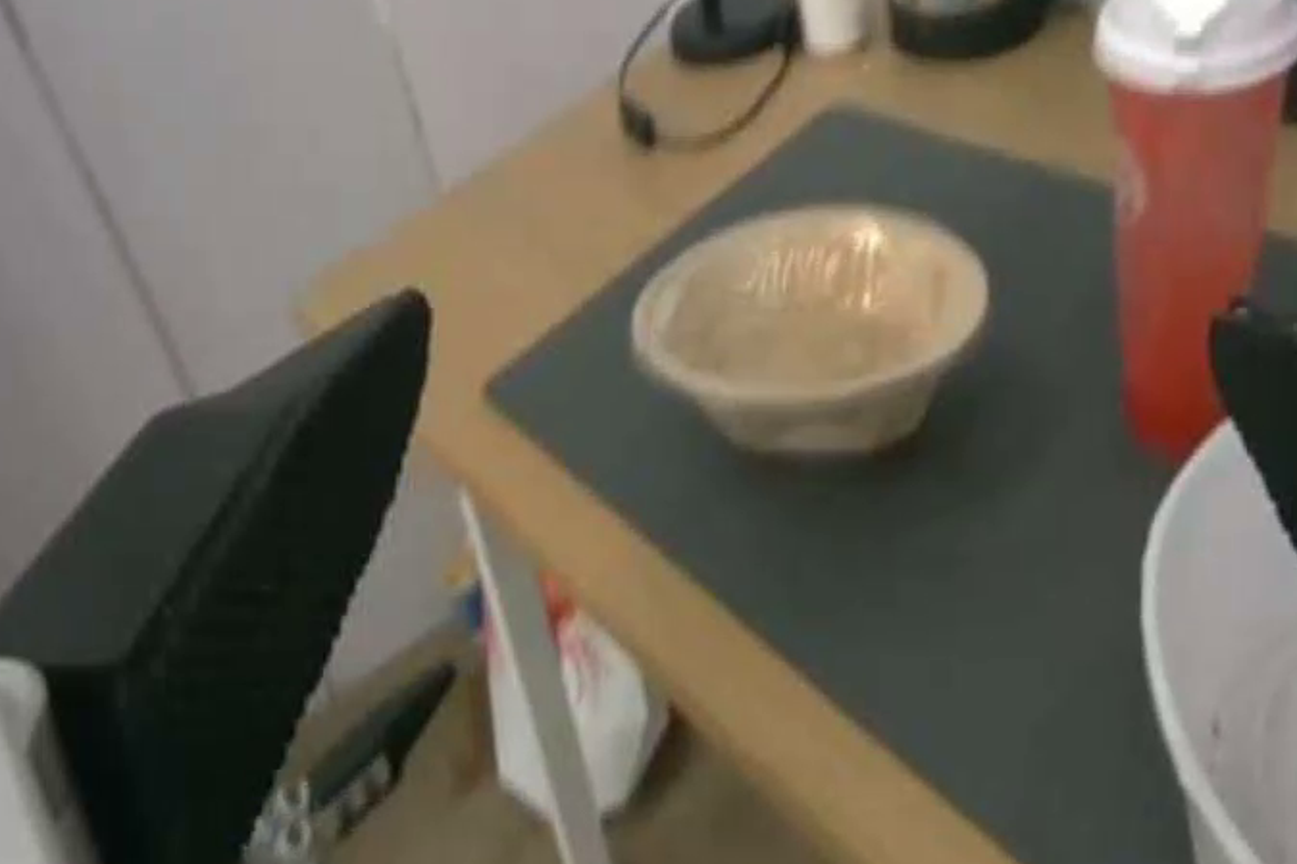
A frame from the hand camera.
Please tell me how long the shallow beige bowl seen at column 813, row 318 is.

The object referred to as the shallow beige bowl seen at column 813, row 318 is roughly 205 mm long.

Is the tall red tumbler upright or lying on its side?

Upright

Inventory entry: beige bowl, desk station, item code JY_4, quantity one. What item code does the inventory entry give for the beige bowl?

JY_4

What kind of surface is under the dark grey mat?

A light wood-coloured tabletop

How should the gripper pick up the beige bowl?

Gently, by its rim

